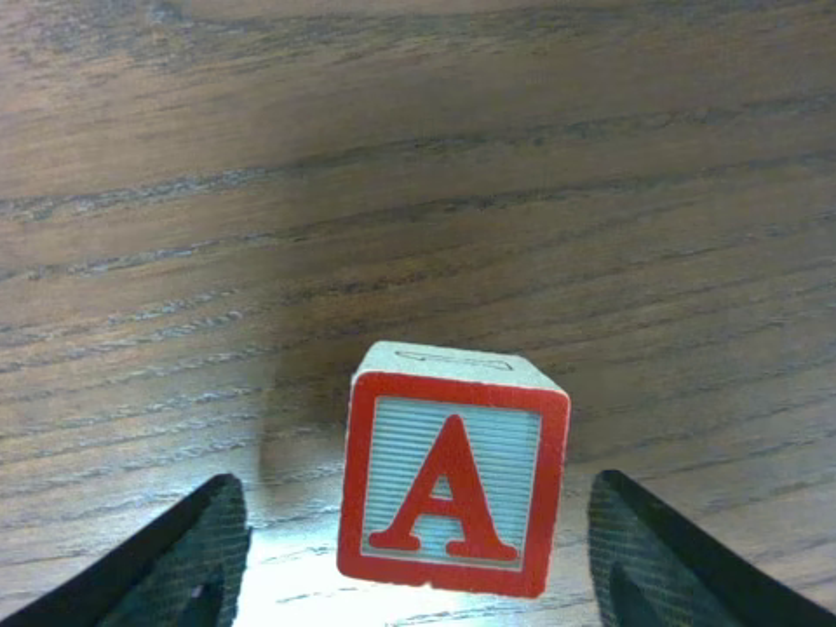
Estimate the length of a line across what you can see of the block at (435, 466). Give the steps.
Actual size ≈ 2.8 cm
Endpoints: (348, 457), (559, 480)
Size in pixels = sqrt((559 - 348)^2 + (480 - 457)^2) = 212 px
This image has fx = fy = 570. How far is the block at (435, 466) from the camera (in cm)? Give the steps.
Depth = focal length * actual size / size in pixels = 570 * 2.8 / 212 = 7.5 cm
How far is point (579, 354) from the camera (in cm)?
10.5
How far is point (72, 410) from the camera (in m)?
0.107
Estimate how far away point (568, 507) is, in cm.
10.7
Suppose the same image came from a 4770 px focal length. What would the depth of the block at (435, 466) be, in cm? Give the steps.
Depth = focal length * actual size / size in pixels = 4770 * 2.8 / 212 = 63.0 cm
